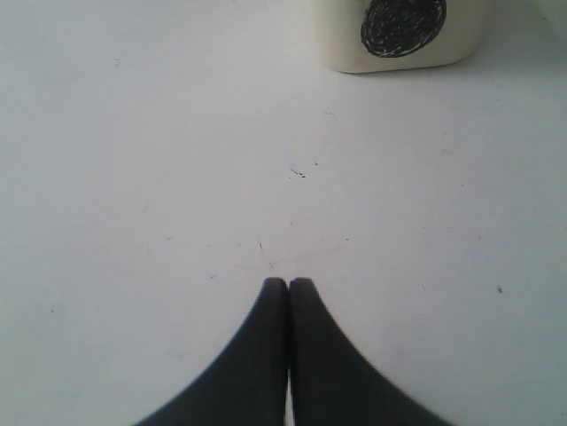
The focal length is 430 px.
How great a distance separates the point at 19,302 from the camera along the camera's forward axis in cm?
26.3

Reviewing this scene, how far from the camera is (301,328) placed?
3.49 inches

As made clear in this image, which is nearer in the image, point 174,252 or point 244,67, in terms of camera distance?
point 174,252

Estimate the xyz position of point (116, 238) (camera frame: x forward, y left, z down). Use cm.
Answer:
(29.3, 11.1, 3.0)

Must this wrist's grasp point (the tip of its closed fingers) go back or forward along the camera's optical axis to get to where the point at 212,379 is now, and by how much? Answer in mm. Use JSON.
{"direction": "back", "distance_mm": 48}

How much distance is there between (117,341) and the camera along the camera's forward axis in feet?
0.793

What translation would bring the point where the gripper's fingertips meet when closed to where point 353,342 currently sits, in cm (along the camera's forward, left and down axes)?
(11.1, -3.6, 4.6)

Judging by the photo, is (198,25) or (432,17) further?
(198,25)

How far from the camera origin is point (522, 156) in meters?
0.322

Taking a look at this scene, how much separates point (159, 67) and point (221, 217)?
22.7 cm

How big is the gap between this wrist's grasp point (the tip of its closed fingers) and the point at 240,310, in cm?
13.7

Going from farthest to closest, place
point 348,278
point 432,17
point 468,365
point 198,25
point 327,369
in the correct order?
point 198,25, point 432,17, point 348,278, point 468,365, point 327,369

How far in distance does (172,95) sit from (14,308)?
0.744 ft

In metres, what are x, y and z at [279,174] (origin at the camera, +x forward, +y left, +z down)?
(0.326, 0.002, -0.014)

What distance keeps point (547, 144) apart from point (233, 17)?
1.187ft

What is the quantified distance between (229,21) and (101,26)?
0.511 feet

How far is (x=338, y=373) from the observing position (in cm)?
7.3

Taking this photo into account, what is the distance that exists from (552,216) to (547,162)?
5.3 cm

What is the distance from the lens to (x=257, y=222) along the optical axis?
29.4 cm

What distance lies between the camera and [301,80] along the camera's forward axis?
41.5cm

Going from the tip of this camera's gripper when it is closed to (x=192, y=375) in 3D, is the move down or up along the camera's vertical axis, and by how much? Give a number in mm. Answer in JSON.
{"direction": "down", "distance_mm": 62}

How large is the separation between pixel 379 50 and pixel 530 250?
20.8cm

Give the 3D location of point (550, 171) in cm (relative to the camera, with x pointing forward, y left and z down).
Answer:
(30.9, -18.9, -1.5)

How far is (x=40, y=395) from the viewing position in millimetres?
225

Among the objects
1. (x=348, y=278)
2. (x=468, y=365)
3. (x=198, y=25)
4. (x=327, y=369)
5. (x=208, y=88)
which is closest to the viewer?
(x=327, y=369)

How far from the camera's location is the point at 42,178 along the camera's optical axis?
341 millimetres
